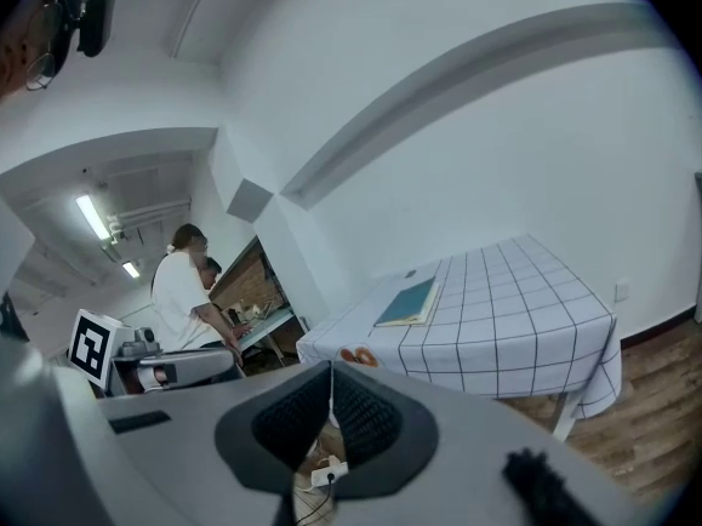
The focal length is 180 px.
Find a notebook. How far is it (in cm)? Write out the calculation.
Pixel: (407, 302)
Endpoints: (374, 324), (435, 296)
Apparent size = √((435 - 374)² + (324 - 296)²) = 67 px
Physical size ≈ 18.4 cm
Depth = focal length × physical size / apparent size = 180 × 18.4 / 67 = 49.4 cm
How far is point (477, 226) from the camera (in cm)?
62.7
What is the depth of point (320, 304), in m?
1.104
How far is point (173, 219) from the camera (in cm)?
298.1
